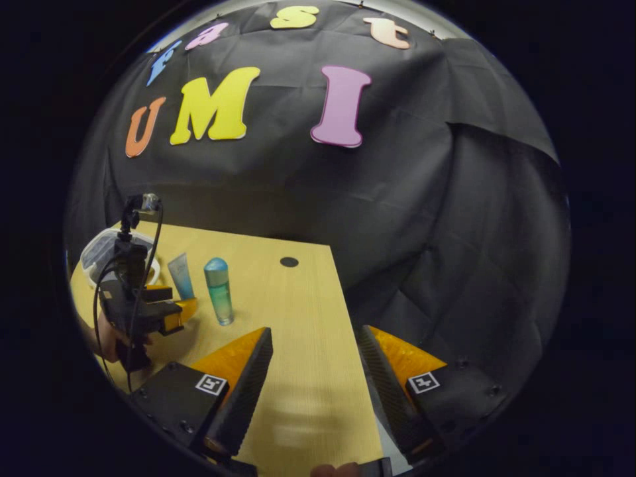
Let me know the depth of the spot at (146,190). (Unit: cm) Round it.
approx. 67 cm
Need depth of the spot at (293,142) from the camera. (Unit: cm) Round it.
approx. 67 cm
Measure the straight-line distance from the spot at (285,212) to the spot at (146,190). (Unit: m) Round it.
approx. 0.61 m
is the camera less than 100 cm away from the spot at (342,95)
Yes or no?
yes
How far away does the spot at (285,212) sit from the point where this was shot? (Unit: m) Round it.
approx. 0.78 m
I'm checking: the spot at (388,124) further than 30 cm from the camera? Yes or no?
yes
